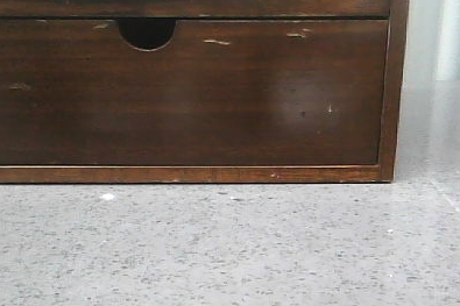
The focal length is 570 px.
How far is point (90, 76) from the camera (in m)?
0.393
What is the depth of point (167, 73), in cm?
39.1
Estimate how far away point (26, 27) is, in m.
0.381
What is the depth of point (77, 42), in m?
0.384
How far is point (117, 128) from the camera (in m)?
0.405
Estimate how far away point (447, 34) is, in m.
0.842
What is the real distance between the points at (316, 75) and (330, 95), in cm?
1.7
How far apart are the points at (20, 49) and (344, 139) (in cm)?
22.9
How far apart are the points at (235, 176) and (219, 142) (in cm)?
2.7
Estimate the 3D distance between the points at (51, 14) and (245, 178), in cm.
16.8
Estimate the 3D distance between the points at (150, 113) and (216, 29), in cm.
7.3
